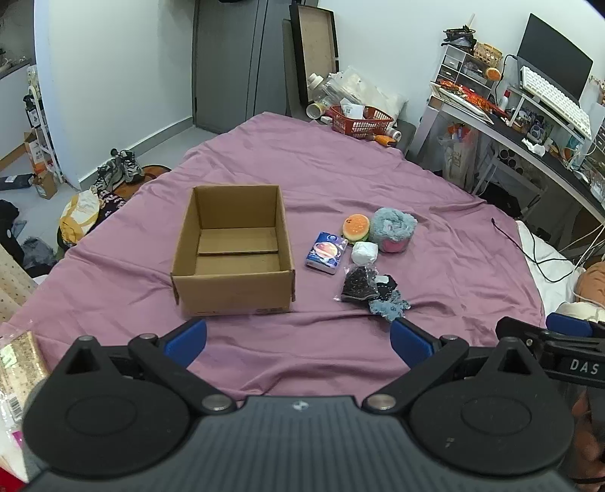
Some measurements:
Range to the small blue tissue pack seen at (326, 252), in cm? 46.6cm
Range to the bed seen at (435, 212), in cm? 61.3cm
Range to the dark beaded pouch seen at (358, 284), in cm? 40.9cm
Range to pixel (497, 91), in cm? 76.2cm
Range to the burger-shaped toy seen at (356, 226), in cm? 50.5cm
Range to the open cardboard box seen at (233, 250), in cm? 47.1cm
